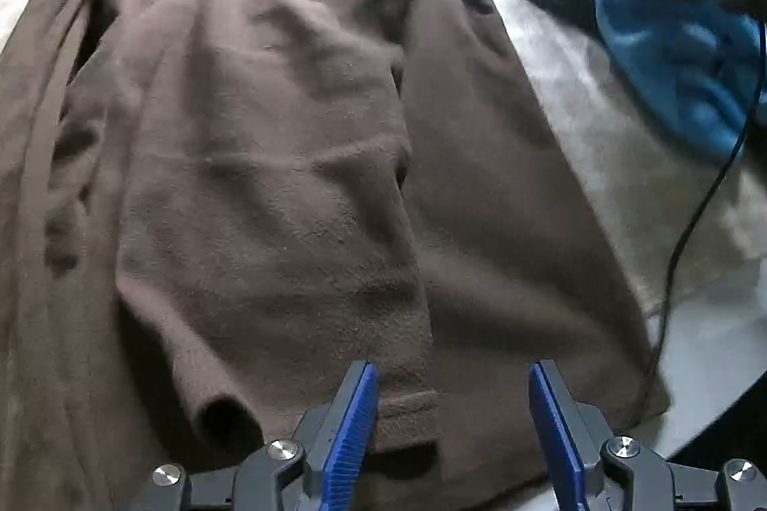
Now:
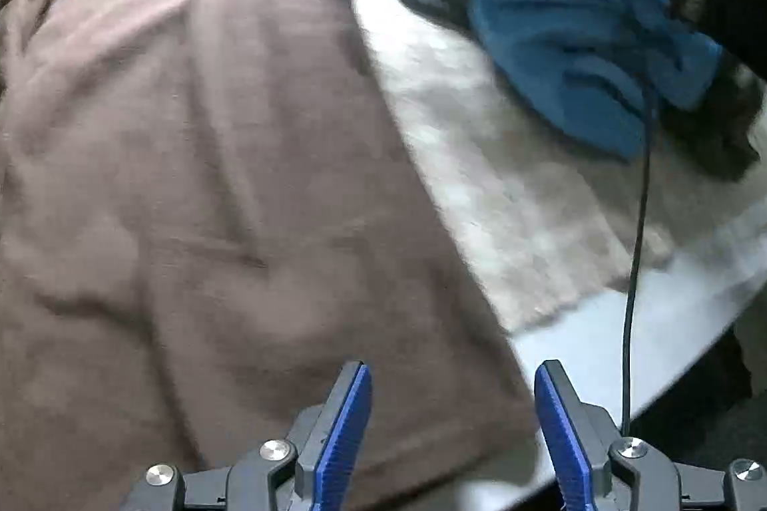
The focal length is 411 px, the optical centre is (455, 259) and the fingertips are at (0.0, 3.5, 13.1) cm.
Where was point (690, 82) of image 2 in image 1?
out of view
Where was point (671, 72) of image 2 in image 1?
[760, 91]
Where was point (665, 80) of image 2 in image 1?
[754, 99]
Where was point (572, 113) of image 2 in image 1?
[685, 119]
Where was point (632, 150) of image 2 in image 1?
[727, 160]
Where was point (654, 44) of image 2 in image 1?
[748, 64]
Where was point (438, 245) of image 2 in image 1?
[583, 229]
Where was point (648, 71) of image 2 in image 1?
[739, 88]
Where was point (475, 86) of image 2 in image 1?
[598, 82]
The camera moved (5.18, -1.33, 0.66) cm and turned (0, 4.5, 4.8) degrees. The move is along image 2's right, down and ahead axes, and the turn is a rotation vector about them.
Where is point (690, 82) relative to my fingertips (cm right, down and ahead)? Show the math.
In image 1: out of view, so can't triangulate
Depth by eye: about 24.6 cm
Right of the camera: about 17.3 cm
Down from the camera: about -13.0 cm
From the fingertips = (right, down, depth) - fingertips = (17.3, -13.0, 24.6) - (0.0, 3.5, 13.1) = (17.3, -16.5, 11.5) cm
Between the fingers? no
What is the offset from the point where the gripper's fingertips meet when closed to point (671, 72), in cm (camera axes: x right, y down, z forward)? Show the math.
In image 1: (760, 91)
Lens distortion: too large to triangulate
Depth by eye: about 24.6 cm
Right of the camera: about 15.7 cm
Down from the camera: about -13.6 cm
From the fingertips = (right, down, depth) - fingertips = (15.7, -13.6, 24.6) - (0.0, 3.5, 13.1) = (15.7, -17.1, 11.5) cm
Between the fingers? no
